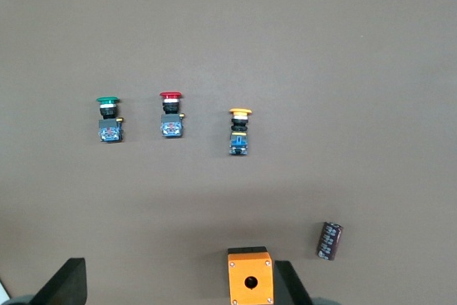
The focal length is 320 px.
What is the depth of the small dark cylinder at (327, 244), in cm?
56.9
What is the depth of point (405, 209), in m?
0.57
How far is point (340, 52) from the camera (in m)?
0.57
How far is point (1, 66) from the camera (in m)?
0.60
